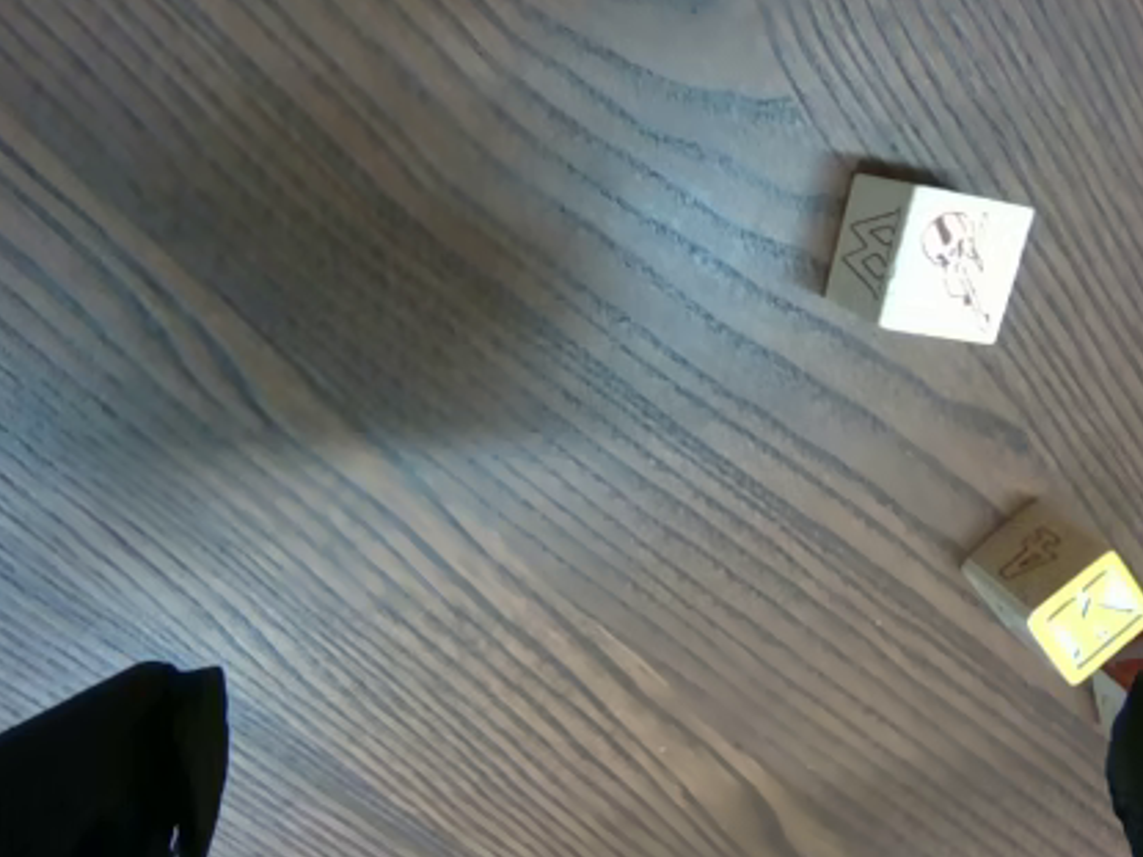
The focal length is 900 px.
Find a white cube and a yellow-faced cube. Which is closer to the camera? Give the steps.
White cube: pixel (926, 257), depth ≈ 18.7 cm
Yellow-faced cube: pixel (1050, 577), depth ≈ 22.8 cm
Compare the depths: 18.7 < 22.8
Closer to the camera: white cube
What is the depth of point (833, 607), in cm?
24.8
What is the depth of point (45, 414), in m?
0.186
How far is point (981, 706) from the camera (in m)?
0.274
